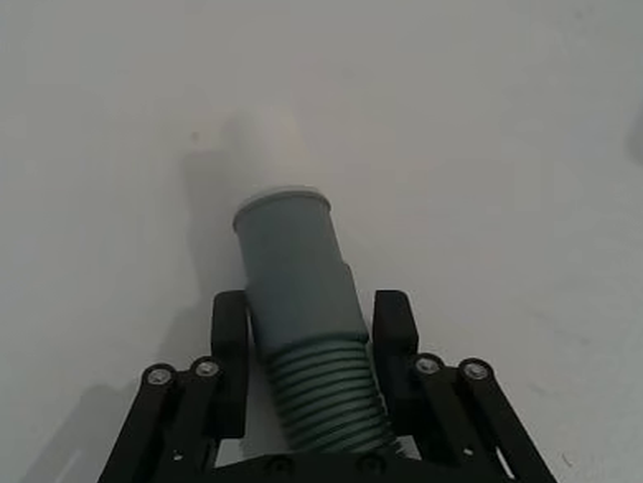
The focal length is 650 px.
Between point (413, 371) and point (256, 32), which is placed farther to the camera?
point (256, 32)

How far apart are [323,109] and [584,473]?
12.3 cm

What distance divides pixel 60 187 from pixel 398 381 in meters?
0.112

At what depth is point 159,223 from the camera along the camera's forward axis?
0.184m

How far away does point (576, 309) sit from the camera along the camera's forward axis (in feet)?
0.606

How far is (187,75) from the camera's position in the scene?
0.205m

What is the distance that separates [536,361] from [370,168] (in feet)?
0.231

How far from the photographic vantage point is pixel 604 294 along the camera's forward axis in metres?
0.189

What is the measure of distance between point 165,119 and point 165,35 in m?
0.033

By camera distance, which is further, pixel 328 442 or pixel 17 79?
pixel 17 79

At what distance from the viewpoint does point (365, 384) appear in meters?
0.145

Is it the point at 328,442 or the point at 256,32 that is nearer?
the point at 328,442

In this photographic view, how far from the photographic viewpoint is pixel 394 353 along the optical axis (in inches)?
5.91

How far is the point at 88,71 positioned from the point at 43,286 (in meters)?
0.073

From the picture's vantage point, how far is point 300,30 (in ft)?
0.704

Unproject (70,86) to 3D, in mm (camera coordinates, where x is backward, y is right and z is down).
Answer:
(-200, -79, -49)

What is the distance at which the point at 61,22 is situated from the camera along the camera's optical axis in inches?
8.28

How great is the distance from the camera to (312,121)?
0.198 m

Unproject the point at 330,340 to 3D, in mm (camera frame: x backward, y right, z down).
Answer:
(-148, 2, 22)

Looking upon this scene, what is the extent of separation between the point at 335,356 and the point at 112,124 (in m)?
0.104

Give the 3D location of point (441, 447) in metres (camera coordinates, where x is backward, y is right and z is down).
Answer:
(-0.129, 0.023, 0.041)
